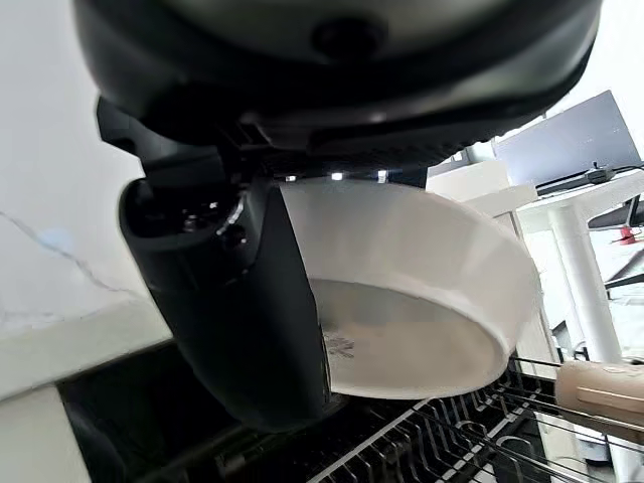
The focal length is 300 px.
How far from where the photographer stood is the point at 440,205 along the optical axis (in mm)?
106

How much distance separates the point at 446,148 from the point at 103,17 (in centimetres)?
6.2

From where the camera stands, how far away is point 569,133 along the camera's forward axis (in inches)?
34.16

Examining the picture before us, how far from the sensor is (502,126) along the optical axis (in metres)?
0.054

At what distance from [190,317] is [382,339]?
143 millimetres

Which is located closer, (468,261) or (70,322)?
(468,261)

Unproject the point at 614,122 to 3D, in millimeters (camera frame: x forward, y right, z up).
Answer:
(784, 767, 339)

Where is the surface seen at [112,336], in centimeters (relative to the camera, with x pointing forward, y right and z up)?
(20.7, -14.2, -5.8)

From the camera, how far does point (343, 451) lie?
0.329m

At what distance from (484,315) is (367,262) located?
0.054m

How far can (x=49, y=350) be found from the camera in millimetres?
191

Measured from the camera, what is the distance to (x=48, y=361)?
0.619 feet

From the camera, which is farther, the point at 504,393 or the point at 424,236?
the point at 504,393

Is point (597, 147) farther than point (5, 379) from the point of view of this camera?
Yes

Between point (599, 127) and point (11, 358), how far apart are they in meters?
1.199

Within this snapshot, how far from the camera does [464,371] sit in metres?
0.168

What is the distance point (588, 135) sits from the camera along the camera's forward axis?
0.838m
